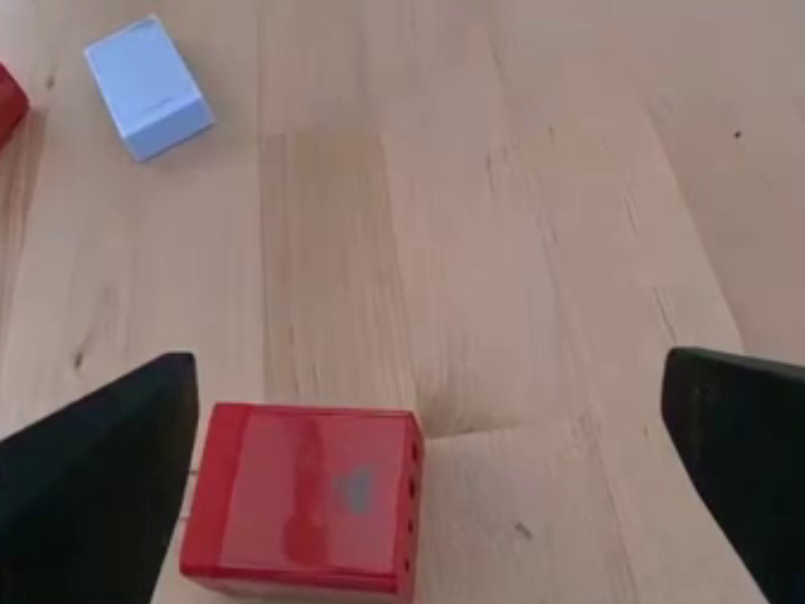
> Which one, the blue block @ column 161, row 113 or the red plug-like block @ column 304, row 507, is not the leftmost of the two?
the red plug-like block
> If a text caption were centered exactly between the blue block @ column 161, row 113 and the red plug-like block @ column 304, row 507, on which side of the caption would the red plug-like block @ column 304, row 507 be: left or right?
right
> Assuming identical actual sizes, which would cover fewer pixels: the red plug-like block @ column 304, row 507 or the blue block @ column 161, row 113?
the blue block
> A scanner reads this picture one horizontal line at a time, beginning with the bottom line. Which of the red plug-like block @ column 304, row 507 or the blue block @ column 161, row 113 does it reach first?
the red plug-like block
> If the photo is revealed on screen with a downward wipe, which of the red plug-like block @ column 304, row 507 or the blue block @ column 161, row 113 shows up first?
the blue block
